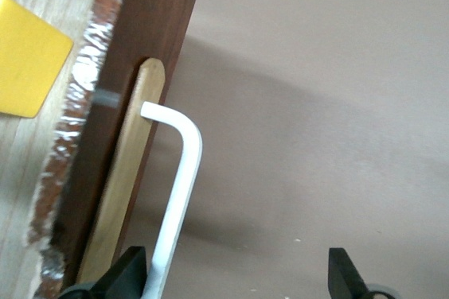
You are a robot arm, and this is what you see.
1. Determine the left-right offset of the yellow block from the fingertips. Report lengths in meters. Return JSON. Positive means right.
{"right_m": -0.120}
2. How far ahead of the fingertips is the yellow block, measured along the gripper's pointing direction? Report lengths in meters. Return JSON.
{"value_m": 0.026}
